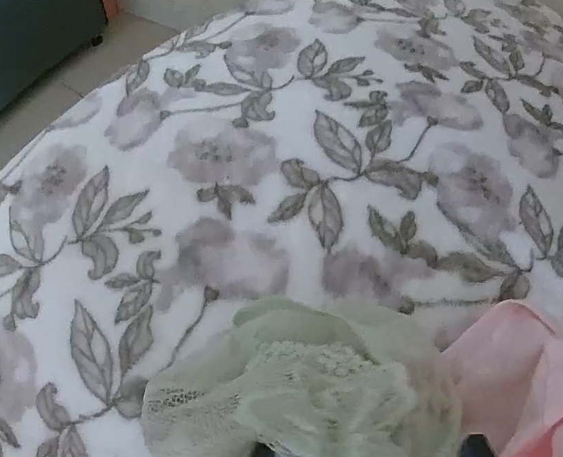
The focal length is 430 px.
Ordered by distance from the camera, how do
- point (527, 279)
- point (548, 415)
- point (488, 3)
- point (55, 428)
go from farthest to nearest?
1. point (488, 3)
2. point (527, 279)
3. point (55, 428)
4. point (548, 415)

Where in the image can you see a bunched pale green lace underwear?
(316, 394)

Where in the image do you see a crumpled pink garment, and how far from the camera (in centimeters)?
(552,401), 11.1 centimeters

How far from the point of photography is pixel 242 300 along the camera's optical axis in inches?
8.74

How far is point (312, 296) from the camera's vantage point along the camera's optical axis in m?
0.22

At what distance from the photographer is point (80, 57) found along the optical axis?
3.590 feet

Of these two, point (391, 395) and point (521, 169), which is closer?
point (391, 395)

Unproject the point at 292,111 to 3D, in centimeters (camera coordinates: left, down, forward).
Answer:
(-0.5, -8.3, 29.4)

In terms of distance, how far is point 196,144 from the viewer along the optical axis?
281mm

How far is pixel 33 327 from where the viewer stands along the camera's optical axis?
0.22 meters

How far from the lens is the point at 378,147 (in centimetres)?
27.5

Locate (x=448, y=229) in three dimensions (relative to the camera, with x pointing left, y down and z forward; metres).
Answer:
(-0.098, -0.002, 0.240)

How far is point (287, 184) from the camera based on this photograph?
25.9 cm

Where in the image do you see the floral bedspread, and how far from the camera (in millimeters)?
[302,172], 264 millimeters

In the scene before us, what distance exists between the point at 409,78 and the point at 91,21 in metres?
1.08

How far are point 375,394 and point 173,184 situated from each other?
193 millimetres

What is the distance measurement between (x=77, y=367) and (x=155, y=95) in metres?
0.20

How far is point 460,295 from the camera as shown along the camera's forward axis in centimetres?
21.8

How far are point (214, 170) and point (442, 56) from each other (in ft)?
0.72

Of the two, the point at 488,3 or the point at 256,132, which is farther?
the point at 488,3
